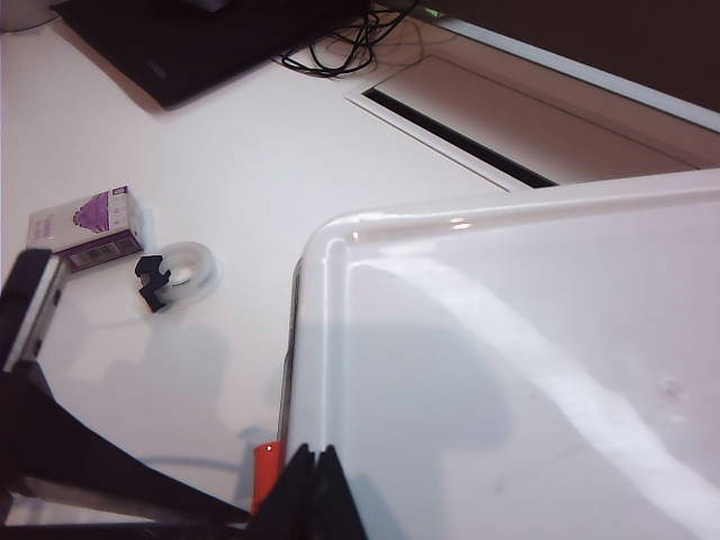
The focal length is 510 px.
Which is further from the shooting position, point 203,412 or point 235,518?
point 203,412

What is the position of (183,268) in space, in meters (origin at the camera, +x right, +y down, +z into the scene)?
(-0.127, 0.000, 0.358)

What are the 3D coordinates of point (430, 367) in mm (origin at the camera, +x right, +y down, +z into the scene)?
(18, 28, 146)

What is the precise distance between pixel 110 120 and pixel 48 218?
0.584 feet

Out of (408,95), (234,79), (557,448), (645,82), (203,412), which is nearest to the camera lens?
(557,448)

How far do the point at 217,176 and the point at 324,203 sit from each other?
0.347 ft

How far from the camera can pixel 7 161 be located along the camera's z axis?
494 mm

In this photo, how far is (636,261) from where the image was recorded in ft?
0.528

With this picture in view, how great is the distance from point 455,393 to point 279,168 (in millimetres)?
331

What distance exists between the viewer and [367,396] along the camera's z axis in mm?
139

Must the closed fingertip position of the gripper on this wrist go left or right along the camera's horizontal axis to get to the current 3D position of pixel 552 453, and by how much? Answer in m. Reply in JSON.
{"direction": "right", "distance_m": 0.058}

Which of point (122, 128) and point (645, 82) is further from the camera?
point (122, 128)

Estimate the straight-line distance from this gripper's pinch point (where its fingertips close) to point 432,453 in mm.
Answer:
48

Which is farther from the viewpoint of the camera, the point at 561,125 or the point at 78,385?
the point at 561,125

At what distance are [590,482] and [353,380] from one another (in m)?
0.066

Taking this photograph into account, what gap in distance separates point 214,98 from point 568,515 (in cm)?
50.3

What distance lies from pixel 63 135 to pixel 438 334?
0.508 meters

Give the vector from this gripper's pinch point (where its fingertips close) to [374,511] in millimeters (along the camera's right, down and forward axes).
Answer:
(11, 23, 31)

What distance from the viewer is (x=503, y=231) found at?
16.8cm

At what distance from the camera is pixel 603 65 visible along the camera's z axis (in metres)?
0.430

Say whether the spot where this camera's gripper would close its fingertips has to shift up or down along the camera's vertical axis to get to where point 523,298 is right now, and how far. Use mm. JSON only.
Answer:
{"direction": "up", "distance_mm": 28}

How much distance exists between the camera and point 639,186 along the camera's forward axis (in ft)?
0.567

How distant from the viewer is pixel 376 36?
1.845 feet

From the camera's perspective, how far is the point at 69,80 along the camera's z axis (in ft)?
1.931

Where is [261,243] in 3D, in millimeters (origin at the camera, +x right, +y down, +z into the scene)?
(-78, -18, 379)

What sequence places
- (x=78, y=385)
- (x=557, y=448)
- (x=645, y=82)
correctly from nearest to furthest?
(x=557, y=448)
(x=78, y=385)
(x=645, y=82)

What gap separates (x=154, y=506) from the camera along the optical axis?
0.519ft
